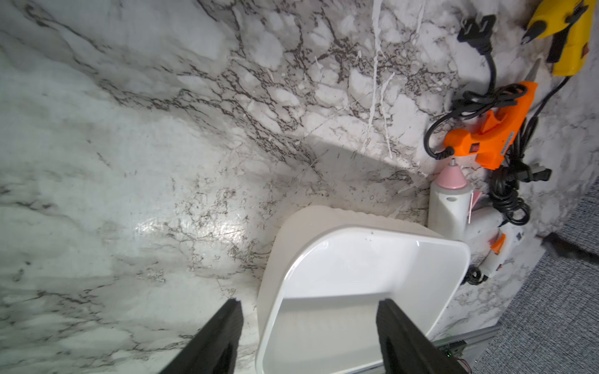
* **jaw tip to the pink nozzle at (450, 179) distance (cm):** 23.1
